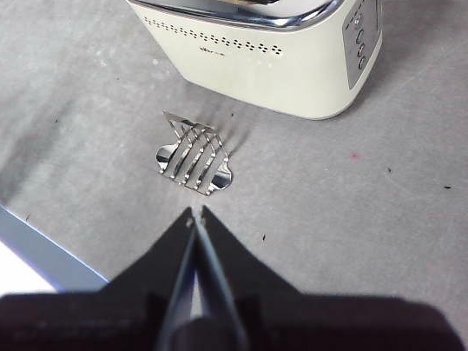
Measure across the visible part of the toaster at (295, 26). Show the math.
True size ≈ 25.2 cm
Edge pixels: (146, 26), (381, 26)
Size in the image = 381 − 146 = 235 px
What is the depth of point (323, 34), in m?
0.328
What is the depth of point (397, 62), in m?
0.462
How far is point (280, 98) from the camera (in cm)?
43.9
